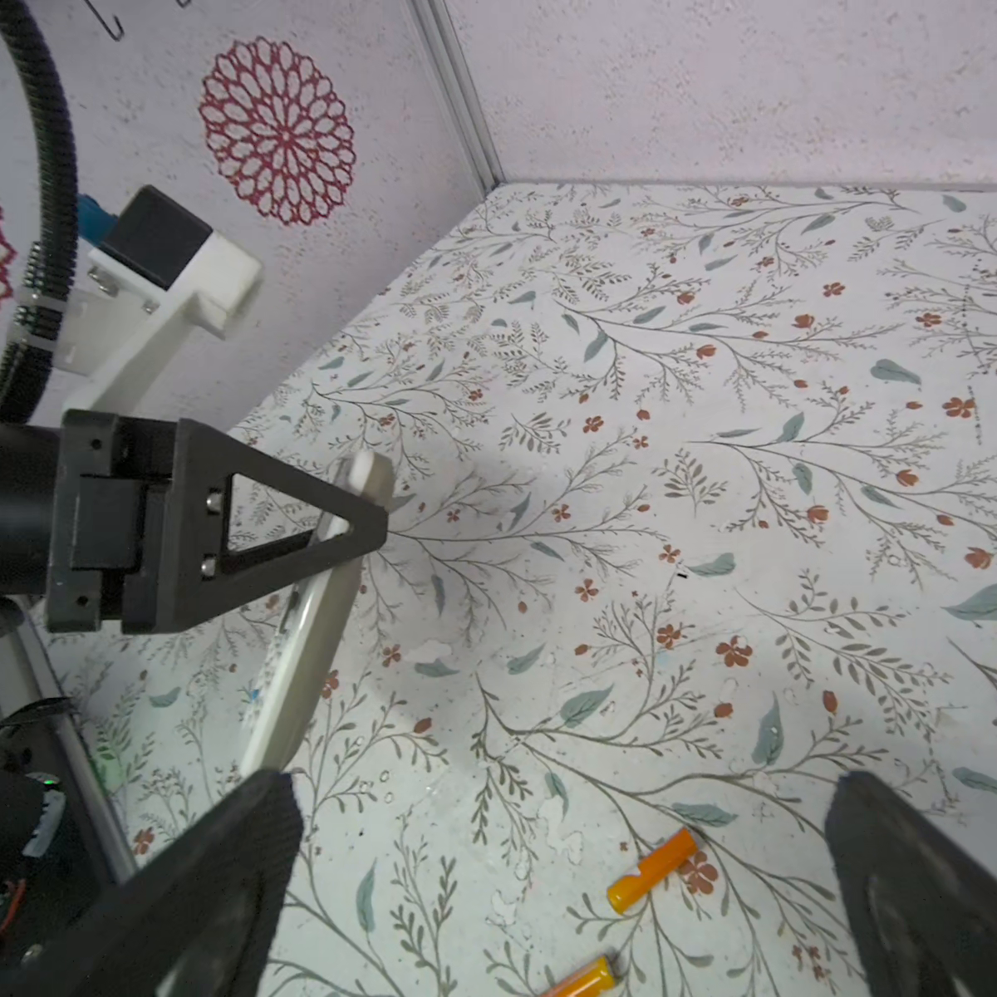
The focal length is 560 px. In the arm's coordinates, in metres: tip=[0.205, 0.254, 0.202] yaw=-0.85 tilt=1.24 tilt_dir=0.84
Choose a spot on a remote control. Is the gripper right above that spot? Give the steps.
Remote control: at (308, 638)
Going straight down, the gripper lands at: (718, 941)
Gap right in the image ≈ -0.131 m
Gap up in the image ≈ 0.087 m
Image right, in the arm's axes = (cos(yaw), sin(yaw)) = (cos(-0.85), sin(-0.85)) = (0.660, -0.751)
Image up, in the arm's axes = (-sin(yaw), cos(yaw)) = (0.751, 0.660)
Move = gap right · image right + gap up · image up = -0.131 · (0.660, -0.751) + 0.087 · (0.751, 0.660) = (-0.021, 0.156) m
Goal = tip + move = (0.205, 0.254) + (-0.021, 0.156) = (0.184, 0.410) m
Length of the move = √((-0.021)² + 0.156²) = 0.157 m
Lined up (within 0.02 m)? 0.157 ≥ 0.02, so no
